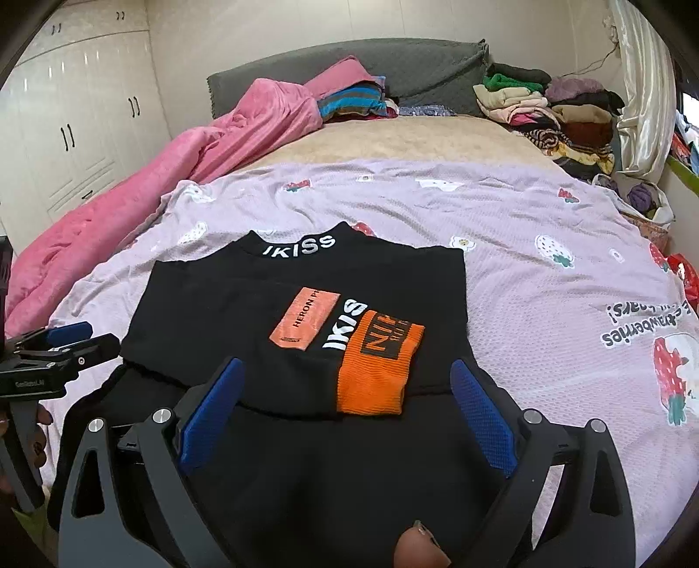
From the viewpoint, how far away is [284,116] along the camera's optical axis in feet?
3.319

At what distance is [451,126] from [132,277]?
1342mm

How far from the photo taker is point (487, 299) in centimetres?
24.9

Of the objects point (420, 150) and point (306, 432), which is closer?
point (306, 432)

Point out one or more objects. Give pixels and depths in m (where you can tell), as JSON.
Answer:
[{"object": "grey headboard", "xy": [371, 61], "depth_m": 1.368}, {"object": "orange cuff", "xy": [378, 372], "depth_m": 0.189}, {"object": "curtain", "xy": [642, 88]}, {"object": "white wardrobe", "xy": [66, 131]}]

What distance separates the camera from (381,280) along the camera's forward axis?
272 millimetres

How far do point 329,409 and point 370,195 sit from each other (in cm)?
37.6

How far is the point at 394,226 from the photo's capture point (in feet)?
1.206

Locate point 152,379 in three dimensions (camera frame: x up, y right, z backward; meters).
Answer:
(-0.095, -0.198, -0.207)

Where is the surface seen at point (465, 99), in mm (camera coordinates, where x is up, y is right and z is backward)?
(1298, 819, -1392)

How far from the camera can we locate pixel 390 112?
1334 mm

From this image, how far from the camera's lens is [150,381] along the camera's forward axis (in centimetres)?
20.6

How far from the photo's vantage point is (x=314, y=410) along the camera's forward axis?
0.177m

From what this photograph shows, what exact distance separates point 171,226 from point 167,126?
258.2 cm

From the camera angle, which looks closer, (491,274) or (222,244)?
(491,274)

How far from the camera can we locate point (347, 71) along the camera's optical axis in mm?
1291

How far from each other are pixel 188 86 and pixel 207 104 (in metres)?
0.336

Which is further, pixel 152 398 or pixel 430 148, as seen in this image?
pixel 430 148
